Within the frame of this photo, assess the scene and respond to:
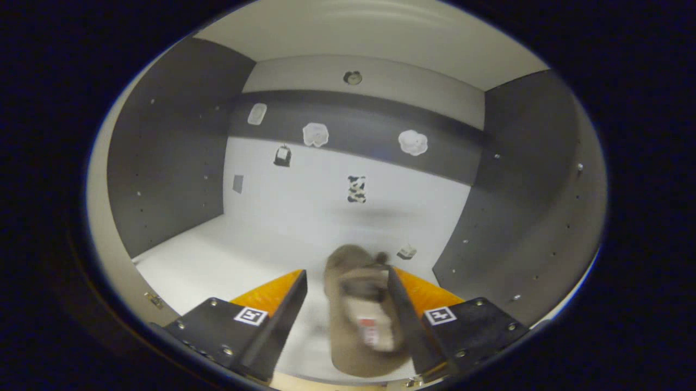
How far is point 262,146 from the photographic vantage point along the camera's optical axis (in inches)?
11.40

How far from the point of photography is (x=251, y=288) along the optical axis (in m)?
0.184

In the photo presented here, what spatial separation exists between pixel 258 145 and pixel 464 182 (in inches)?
15.26

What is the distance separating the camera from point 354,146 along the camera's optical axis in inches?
10.65

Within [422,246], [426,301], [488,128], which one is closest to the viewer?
[426,301]

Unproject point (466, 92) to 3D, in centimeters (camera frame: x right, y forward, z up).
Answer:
(21.5, 20.3, 22.2)

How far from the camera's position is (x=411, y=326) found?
6.5 cm

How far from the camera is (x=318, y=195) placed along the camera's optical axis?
1.002 ft

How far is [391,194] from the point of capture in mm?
286

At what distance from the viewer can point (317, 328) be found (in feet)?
0.487

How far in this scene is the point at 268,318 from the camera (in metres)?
0.064

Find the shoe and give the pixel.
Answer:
(359, 320)

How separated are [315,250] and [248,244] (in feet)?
0.444

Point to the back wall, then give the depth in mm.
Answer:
[348,212], 307 mm

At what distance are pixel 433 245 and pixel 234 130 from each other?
1.583ft

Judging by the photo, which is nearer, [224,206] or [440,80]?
[440,80]

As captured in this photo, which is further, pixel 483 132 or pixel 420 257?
pixel 420 257

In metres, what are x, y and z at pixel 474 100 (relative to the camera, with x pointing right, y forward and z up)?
(0.230, 0.204, 0.205)

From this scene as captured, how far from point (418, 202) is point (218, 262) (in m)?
0.355
